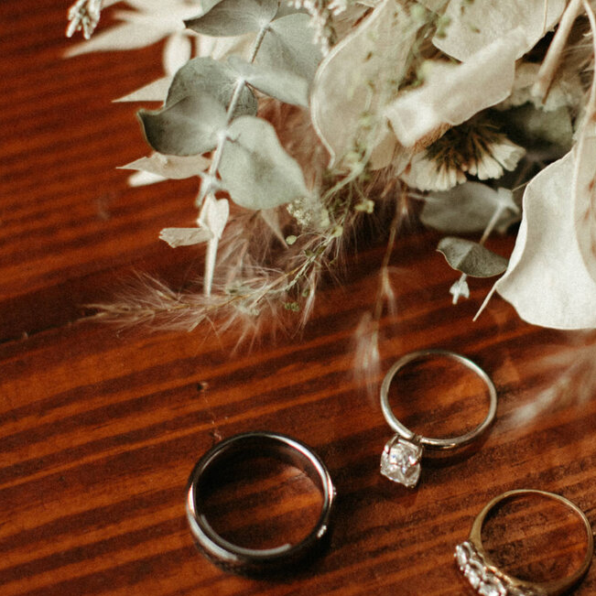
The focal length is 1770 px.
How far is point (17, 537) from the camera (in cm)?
30.0
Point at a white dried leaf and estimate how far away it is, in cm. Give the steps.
Location: (556, 261)
Opposite edges: (536, 175), (572, 328)
Span in the image = sqrt((572 - 536)**2 + (328 - 175)**2) = 157 px
Real span ~ 2.8 cm
Depth = focal length * real span / span in the image = 1770 * 2.8 / 157 = 31.6 cm
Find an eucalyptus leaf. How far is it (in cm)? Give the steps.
Location: (471, 209)
Opposite edges: (420, 213), (517, 206)
Span in the image = sqrt((517 - 420)**2 + (213 - 206)**2) = 97 px
Real span ~ 1.9 cm
Depth = focal length * real span / span in the image = 1770 * 1.9 / 97 = 34.7 cm
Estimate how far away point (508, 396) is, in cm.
32.3
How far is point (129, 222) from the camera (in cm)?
34.9
